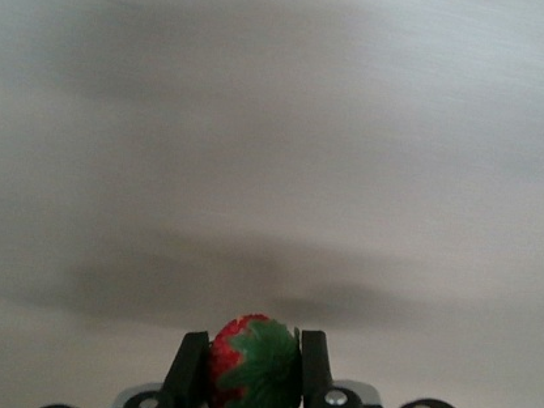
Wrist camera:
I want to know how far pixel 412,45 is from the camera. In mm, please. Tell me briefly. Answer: It's about 157 millimetres away.
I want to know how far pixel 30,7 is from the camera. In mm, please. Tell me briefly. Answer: It's about 160 millimetres away.
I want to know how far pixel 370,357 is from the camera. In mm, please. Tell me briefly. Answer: It's about 197 millimetres away.
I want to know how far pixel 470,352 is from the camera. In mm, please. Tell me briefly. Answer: It's about 193 millimetres away.
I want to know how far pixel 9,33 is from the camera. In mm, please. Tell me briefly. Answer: It's about 164 millimetres away.
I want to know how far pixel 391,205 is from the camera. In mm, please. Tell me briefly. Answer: It's about 176 millimetres away.
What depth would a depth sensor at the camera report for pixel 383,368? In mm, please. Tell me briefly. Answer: I'd say 198 millimetres.
